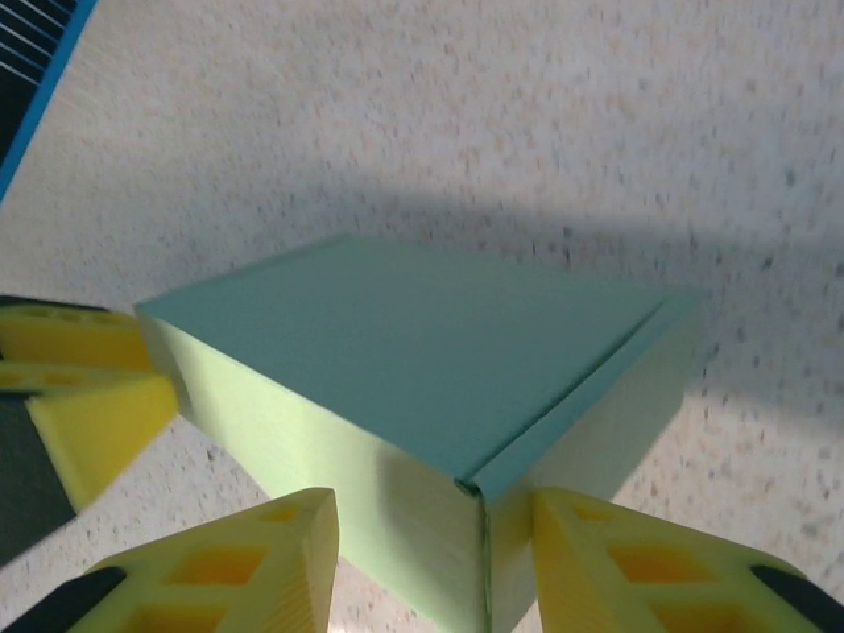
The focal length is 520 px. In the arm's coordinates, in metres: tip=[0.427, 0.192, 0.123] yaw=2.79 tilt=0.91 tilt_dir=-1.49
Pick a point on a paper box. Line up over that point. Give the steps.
Paper box: pixel (426, 383)
Where the gripper would land: (431, 513)
Gap right in the picture ≈ -0.005 m
Gap up in the picture ≈ 0.026 m
Picture right, in the arm's axes = (cos(yaw), sin(yaw)) = (cos(2.79), sin(2.79)) = (-0.939, 0.344)
Picture up, in the arm's axes = (-sin(yaw), cos(yaw)) = (-0.344, -0.939)
Move = gap right × picture right + gap up × picture up = -0.005 × (-0.939, 0.344) + 0.026 × (-0.344, -0.939) = (-0.004, -0.026) m
New position = tip + move = (0.427, 0.192) + (-0.004, -0.026) = (0.423, 0.166) m
Length of the move = √((-0.004)² + (-0.026)²) = 0.026 m
Already lined up (within 0.02 m)? 0.026 ≥ 0.02, so no
